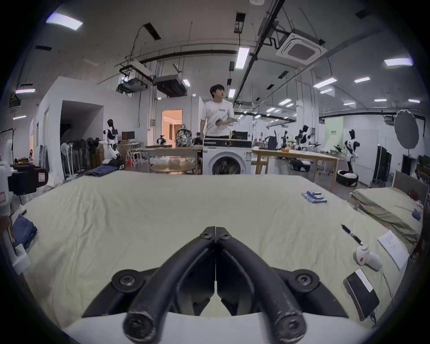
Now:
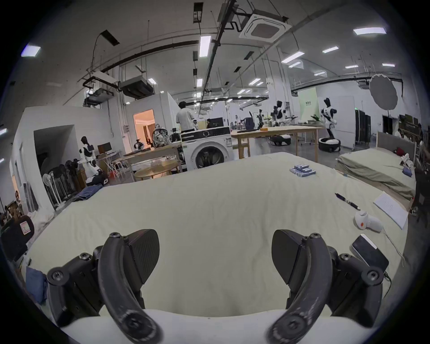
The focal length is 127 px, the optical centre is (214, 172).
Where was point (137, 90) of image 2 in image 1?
[170, 88]
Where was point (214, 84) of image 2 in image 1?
[245, 98]
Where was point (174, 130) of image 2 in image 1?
[198, 134]
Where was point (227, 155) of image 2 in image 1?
[244, 169]
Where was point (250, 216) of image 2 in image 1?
[252, 229]
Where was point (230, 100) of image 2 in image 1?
[258, 116]
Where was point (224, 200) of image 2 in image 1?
[231, 209]
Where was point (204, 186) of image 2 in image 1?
[214, 192]
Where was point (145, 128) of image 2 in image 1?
[171, 127]
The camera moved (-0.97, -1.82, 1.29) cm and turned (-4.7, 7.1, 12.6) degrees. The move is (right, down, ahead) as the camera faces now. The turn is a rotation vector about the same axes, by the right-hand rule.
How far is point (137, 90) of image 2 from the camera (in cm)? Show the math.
Same point in image 1: (170, 88)
Lens distortion: too large to triangulate
Depth ≈ 408.3 cm
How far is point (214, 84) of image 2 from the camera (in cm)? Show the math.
Same point in image 1: (245, 98)
Lens distortion: too large to triangulate
Depth ≈ 764.8 cm
